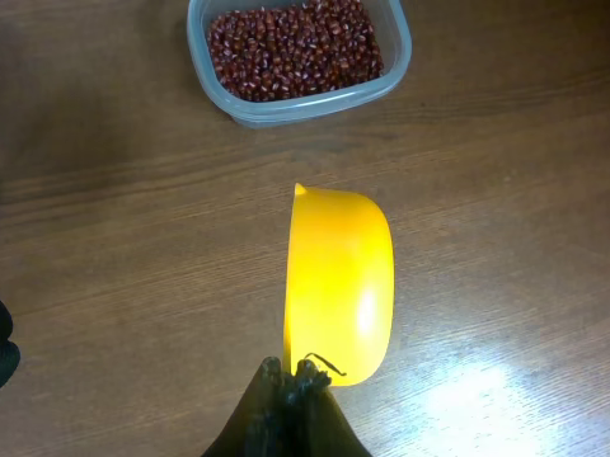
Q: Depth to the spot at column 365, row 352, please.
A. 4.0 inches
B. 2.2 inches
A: A. 4.0 inches
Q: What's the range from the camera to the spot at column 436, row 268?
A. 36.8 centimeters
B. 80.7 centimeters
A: A. 36.8 centimeters
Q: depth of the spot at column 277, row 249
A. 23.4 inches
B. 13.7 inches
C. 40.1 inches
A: B. 13.7 inches
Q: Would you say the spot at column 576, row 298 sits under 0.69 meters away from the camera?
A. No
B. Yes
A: B. Yes
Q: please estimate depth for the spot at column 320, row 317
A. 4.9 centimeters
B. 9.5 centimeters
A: B. 9.5 centimeters
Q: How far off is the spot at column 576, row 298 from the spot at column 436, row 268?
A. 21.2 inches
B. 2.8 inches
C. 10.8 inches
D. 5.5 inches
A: D. 5.5 inches
